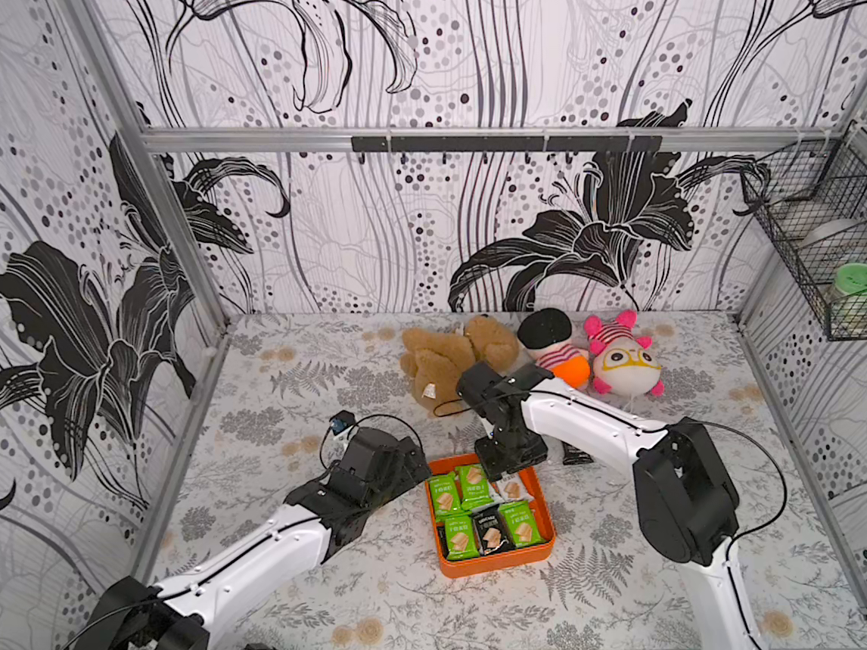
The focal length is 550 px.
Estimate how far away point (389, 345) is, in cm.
118.9
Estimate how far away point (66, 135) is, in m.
0.785
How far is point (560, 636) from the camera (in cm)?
81.8
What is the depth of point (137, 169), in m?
0.954
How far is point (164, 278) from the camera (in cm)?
105.3
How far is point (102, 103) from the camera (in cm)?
86.2
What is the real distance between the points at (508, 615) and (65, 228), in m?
0.853
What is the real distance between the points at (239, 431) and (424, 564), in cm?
44.6
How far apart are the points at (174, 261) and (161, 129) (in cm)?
25.8
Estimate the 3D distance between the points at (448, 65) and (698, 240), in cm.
61.2
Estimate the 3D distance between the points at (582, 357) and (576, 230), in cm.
25.6
